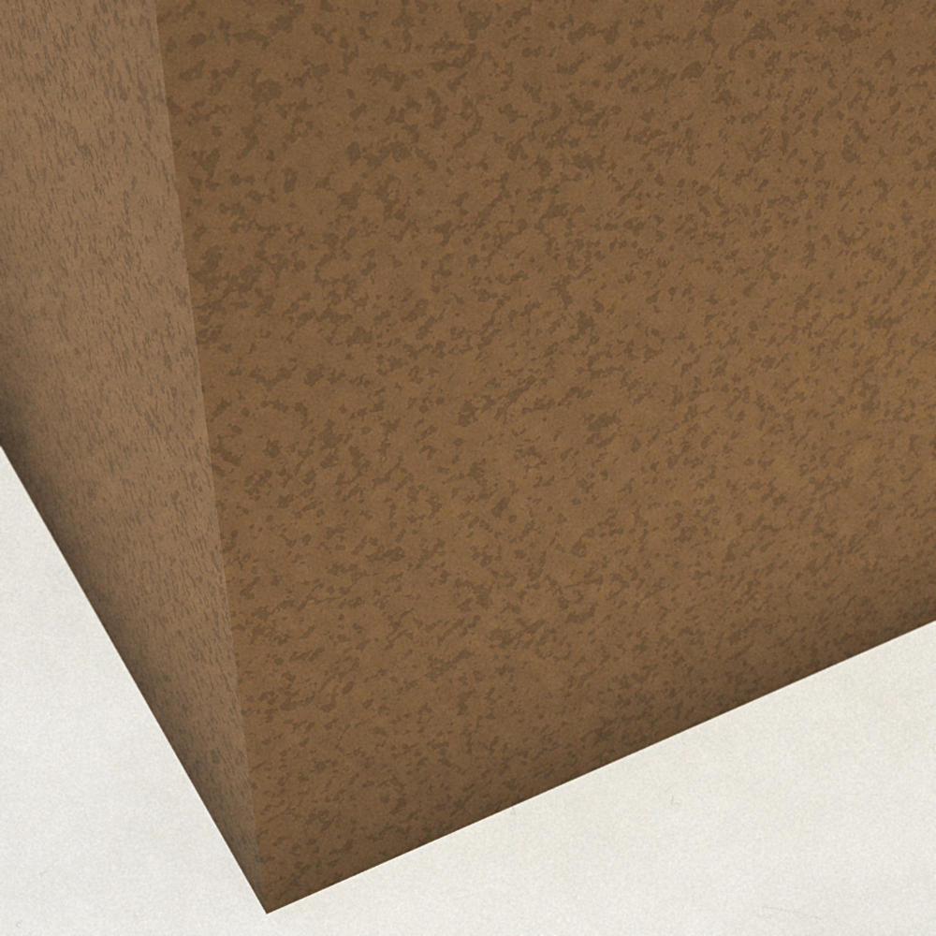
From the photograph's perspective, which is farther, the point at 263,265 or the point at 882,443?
the point at 882,443

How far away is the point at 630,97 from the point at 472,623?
104mm

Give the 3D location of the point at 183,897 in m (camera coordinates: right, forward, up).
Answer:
(-0.057, 0.339, -0.086)

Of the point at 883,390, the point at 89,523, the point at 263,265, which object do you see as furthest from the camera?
the point at 89,523

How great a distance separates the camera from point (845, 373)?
33.4 centimetres

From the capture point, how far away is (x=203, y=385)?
258mm

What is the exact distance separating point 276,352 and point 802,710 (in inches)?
6.79

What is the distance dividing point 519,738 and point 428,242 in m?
0.123

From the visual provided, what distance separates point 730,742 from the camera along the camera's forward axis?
371mm

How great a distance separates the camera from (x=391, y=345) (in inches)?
10.71

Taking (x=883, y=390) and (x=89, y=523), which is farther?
(x=89, y=523)

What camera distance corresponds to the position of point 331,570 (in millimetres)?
293

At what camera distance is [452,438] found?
11.42 inches

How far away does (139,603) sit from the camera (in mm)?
353

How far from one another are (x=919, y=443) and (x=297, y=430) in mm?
151

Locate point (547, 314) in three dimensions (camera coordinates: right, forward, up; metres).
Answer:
(0.013, 0.285, 0.026)

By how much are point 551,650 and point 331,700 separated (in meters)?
0.048

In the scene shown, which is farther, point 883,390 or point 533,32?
point 883,390

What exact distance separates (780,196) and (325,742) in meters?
0.129

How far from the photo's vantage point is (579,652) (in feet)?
1.116

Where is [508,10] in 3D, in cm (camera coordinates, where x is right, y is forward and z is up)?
(0.6, 24.8, 6.7)

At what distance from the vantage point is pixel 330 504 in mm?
284

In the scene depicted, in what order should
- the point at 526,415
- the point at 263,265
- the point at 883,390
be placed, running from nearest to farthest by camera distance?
1. the point at 263,265
2. the point at 526,415
3. the point at 883,390
